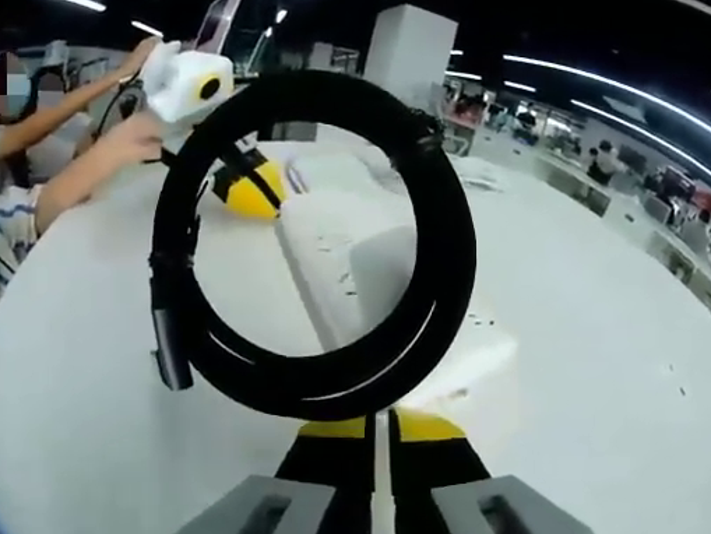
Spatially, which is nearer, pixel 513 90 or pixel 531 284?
pixel 531 284

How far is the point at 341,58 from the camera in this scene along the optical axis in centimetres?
431.2

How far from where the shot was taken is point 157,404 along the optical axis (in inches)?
4.37

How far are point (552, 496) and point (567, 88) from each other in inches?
224.16

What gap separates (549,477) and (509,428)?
0.039m

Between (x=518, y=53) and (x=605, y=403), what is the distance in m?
5.731

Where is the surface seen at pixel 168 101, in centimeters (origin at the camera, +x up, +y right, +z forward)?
(14.4, -16.6, 18.9)

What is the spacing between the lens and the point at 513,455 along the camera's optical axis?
0.367 feet

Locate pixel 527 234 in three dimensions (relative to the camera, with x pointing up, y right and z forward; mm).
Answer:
(48, 237, 361)

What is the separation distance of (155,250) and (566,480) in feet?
0.695

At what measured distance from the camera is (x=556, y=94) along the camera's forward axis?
352.6 centimetres

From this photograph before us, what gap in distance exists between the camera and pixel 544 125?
153.54 inches

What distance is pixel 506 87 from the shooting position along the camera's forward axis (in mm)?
4028

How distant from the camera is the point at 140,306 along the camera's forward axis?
0.160m

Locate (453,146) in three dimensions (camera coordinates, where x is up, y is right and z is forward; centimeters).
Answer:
(133.7, 103.9, 292.1)

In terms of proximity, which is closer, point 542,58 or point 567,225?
point 567,225

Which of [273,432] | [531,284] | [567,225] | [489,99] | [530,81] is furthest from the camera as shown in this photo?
[489,99]

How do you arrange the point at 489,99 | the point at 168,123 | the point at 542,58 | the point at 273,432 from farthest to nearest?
the point at 489,99
the point at 542,58
the point at 168,123
the point at 273,432

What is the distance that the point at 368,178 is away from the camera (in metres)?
0.426

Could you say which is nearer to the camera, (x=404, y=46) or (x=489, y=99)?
(x=404, y=46)

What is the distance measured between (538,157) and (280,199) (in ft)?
8.904

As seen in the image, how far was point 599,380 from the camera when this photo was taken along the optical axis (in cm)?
15.4

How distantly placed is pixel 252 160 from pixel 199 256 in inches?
4.43
